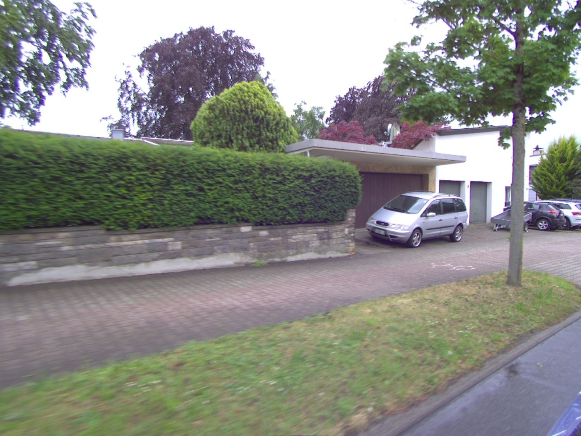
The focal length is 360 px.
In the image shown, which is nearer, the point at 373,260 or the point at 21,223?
the point at 21,223

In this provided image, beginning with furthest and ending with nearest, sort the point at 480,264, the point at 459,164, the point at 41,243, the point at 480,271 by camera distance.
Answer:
the point at 459,164 → the point at 480,264 → the point at 480,271 → the point at 41,243

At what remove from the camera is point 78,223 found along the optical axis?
20.5 ft

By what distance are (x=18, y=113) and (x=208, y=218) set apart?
61.1ft

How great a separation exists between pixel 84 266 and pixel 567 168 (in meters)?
34.8

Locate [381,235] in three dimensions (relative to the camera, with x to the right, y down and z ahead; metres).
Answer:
(3.09, 0.59, 12.13)

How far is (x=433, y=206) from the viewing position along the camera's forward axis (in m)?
14.7

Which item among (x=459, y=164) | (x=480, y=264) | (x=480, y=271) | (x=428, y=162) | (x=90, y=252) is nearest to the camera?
(x=90, y=252)

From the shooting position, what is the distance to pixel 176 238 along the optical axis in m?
7.00

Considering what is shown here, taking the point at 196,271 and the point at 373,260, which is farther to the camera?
the point at 373,260

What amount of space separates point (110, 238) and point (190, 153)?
2.12 metres

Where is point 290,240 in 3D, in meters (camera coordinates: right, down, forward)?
(0.01, 0.52, 8.63)

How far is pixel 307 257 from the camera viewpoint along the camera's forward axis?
354 inches

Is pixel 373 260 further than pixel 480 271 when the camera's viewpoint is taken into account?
Yes

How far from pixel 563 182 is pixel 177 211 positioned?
109 feet

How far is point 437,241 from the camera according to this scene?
13155 mm

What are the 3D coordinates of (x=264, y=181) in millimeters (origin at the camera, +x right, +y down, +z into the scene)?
(-564, -779, 8042)

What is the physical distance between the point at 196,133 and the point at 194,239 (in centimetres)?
604

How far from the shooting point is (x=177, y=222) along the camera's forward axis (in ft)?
22.8

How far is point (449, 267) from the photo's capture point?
805 centimetres

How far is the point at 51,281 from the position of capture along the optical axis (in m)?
5.75

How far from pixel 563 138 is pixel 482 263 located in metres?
28.7

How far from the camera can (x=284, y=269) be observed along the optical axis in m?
7.42
